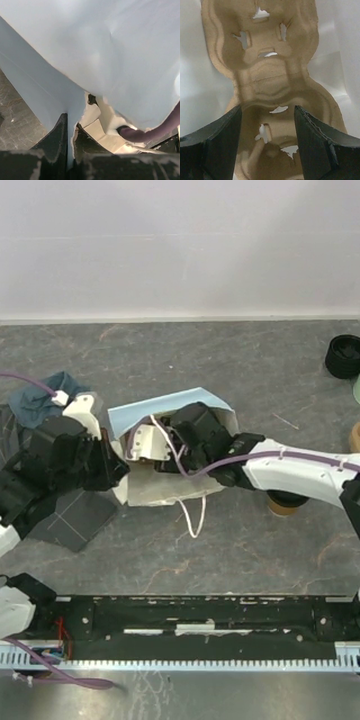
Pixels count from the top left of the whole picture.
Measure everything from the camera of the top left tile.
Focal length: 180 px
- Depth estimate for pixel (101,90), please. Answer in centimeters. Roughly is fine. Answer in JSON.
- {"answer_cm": 11}
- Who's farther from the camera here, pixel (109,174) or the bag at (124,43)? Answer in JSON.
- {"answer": "bag at (124,43)"}
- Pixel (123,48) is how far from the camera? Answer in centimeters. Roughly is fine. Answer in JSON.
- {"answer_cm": 10}
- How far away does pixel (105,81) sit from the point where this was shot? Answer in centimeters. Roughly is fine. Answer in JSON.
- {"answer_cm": 11}
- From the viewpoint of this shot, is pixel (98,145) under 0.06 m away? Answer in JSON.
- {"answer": false}
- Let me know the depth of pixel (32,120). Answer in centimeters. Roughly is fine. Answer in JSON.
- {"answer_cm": 30}
